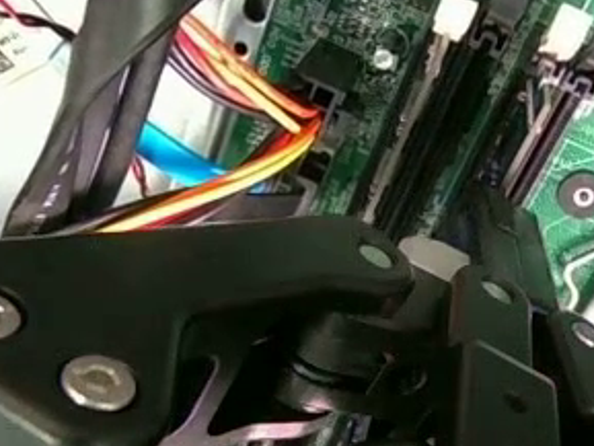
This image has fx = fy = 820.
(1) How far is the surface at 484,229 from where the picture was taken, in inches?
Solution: It's about 6.0 inches away.
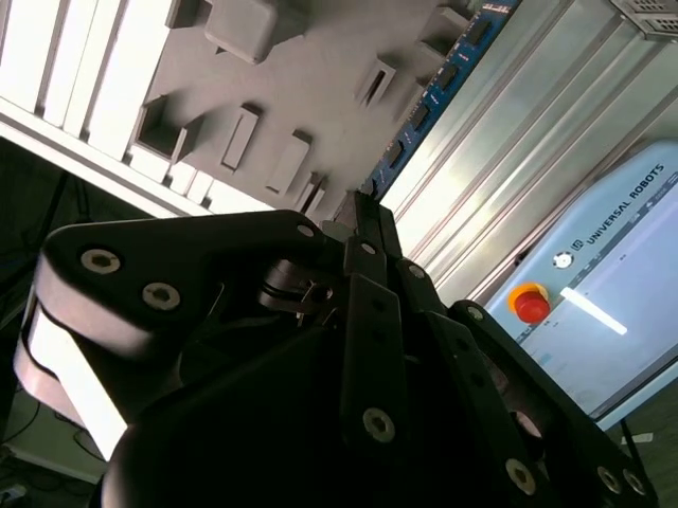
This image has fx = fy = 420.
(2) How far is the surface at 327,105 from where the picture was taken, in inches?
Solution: It's about 13.4 inches away.
